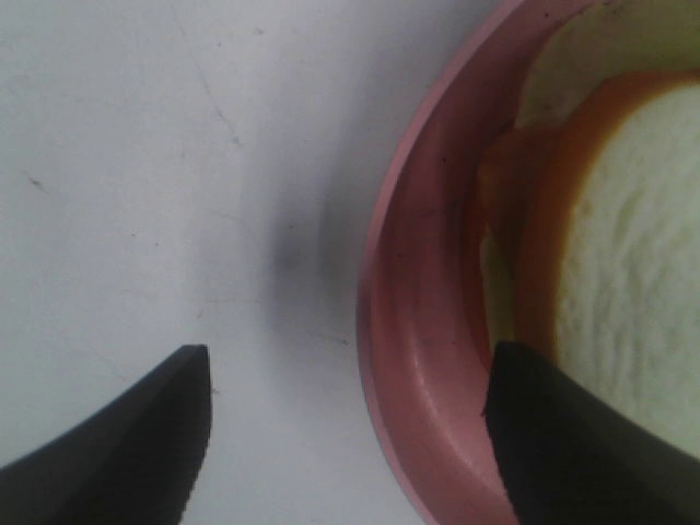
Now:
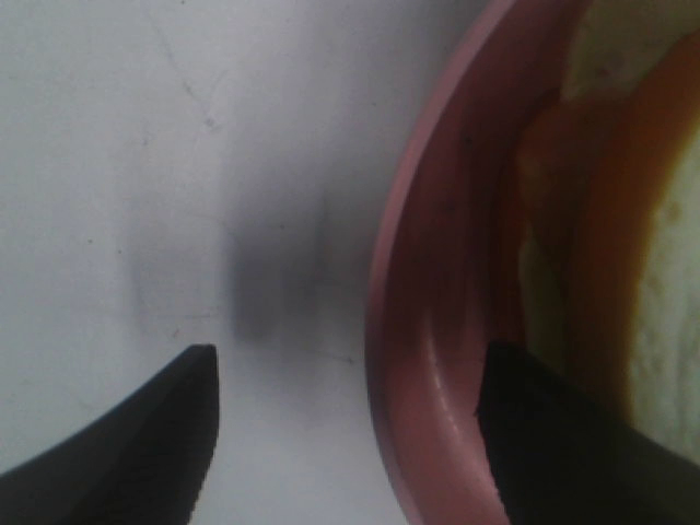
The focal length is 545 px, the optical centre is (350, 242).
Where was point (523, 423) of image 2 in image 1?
on the gripper
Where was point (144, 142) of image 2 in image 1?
[182, 155]
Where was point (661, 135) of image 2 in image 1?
[576, 151]
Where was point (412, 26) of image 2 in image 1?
[400, 68]
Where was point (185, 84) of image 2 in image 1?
[217, 110]
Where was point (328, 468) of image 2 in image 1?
[324, 437]
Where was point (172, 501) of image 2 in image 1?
on the gripper
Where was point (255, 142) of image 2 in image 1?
[271, 157]
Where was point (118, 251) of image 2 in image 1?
[156, 243]
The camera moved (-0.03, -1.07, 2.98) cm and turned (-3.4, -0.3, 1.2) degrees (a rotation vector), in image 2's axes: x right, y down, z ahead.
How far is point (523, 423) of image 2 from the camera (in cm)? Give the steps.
In image 1: it moves with the camera, so can't triangulate
Depth ~ 9.8 cm
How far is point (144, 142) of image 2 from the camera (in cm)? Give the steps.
In image 1: (182, 155)
Lens distortion: small
With the camera's turn undone = (182, 155) rotated by (3.4, 0.3, -1.2) degrees = (181, 125)
Parallax in x = 181 - 144 = 37 px
Pixels from centre = 181 - 350 = -169 px
Depth = (focal length * move right - pixels from centre * move ahead) / parallax = (545 * (-0.03) - (-169) * 2.98) / 37 = (-16.35 - (-503.62)) / 37 = 487.27 / 37 = 13.2 cm
